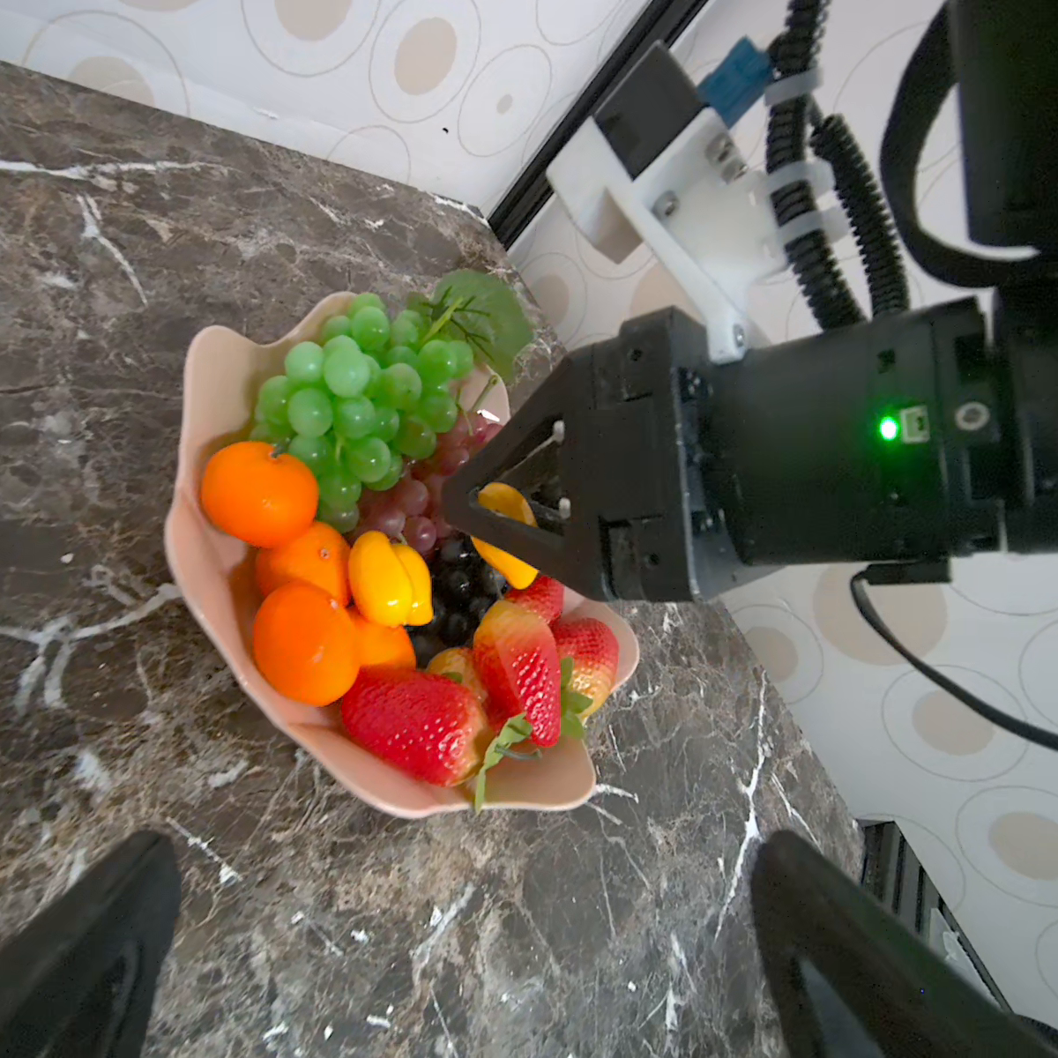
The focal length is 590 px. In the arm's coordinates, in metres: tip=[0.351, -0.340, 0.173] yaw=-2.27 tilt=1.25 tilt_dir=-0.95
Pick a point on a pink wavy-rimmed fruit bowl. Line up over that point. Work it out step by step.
Pink wavy-rimmed fruit bowl: at (191, 413)
Where the gripper would land: (161, 969)
Gap right in the picture ≈ -0.056 m, ignoring height (the point only appears right of the landing spot because of the viewpoint)
Gap up in the picture ≈ 0.158 m
Picture right, in the arm's axes = (cos(yaw), sin(yaw)) = (cos(-2.27), sin(-2.27)) = (-0.644, -0.765)
Picture up, in the arm's axes = (-sin(yaw), cos(yaw)) = (0.765, -0.644)
Move = gap right × picture right + gap up × picture up = -0.056 × (-0.644, -0.765) + 0.158 × (0.765, -0.644) = (0.157, -0.059) m
Target = tip + move = (0.351, -0.340) + (0.157, -0.059) = (0.508, -0.399) m
Length of the move = √(0.157² + (-0.059)²) = 0.168 m
Lined up before the move (within 0.02 m)? 0.168 ≥ 0.02, so no
